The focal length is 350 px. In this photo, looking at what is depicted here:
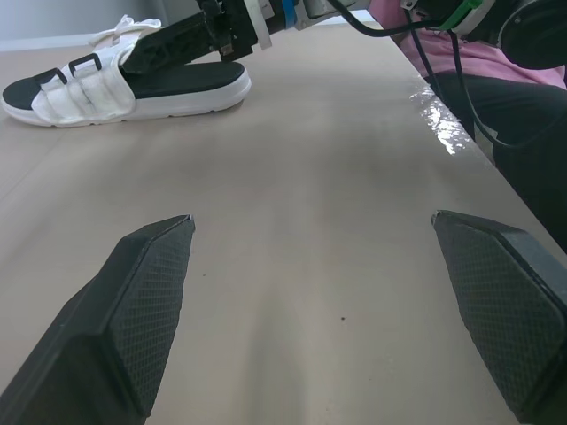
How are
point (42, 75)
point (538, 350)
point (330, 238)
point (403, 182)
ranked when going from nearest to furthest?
1. point (538, 350)
2. point (330, 238)
3. point (403, 182)
4. point (42, 75)

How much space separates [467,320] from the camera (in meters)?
0.084

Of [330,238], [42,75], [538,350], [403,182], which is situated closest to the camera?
[538,350]

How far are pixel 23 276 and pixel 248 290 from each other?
5.29 inches

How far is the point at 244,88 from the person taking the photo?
0.342m

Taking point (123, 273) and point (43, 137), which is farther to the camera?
point (43, 137)

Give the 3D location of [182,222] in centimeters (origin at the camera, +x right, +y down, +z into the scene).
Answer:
(-2.7, 0.3, 9.1)

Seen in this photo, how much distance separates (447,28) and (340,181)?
156mm

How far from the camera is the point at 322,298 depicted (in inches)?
7.22

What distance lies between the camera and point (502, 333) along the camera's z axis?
2.73 inches

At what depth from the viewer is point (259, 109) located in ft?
1.161

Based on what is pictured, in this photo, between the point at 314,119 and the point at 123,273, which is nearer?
the point at 123,273

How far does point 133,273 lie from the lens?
0.211 feet

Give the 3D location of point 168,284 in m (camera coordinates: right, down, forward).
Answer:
(-0.026, 0.016, 0.079)

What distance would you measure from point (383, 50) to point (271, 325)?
44.6cm

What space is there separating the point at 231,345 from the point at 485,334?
0.391 ft

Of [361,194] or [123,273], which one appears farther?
[361,194]

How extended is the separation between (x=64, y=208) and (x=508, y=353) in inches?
10.77

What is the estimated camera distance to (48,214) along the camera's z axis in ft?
0.801

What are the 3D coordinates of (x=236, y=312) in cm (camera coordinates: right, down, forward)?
(-2.5, 5.1, 18.0)

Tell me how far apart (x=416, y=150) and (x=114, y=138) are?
0.270 metres

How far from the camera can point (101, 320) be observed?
56mm

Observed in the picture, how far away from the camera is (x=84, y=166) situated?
291mm
